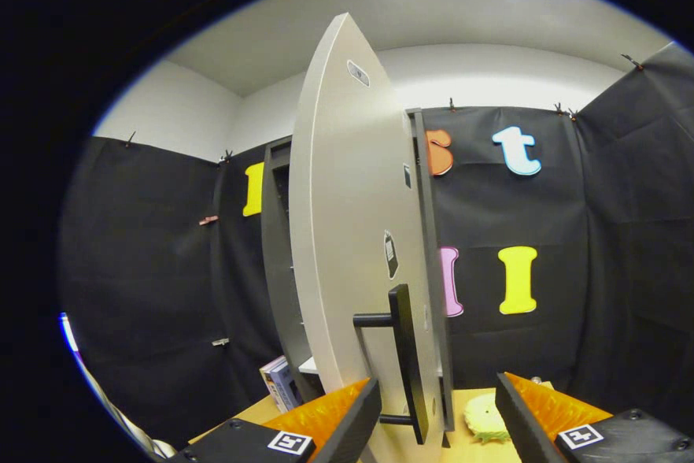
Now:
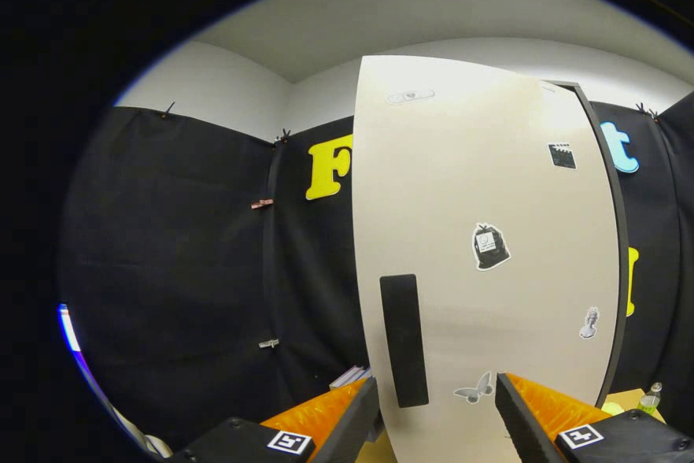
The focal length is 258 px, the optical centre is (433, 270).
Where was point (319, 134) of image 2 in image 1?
[255, 155]
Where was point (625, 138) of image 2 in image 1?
[530, 140]
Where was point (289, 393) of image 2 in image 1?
[240, 384]
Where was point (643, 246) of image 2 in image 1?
[541, 245]
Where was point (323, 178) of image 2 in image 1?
[255, 197]
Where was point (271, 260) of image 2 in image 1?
[217, 270]
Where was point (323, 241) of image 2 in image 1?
[257, 252]
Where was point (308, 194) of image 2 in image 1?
[245, 212]
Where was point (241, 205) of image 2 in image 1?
[192, 222]
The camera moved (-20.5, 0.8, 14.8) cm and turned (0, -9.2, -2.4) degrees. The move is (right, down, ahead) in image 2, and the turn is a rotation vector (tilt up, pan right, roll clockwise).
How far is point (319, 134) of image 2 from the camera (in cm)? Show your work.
Same point in image 1: (255, 155)
Lens distortion: too large to triangulate
Estimated depth ≈ 102.8 cm
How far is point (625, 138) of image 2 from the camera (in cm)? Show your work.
Same point in image 1: (530, 140)
Lens distortion: too large to triangulate
Estimated depth ≈ 71.0 cm
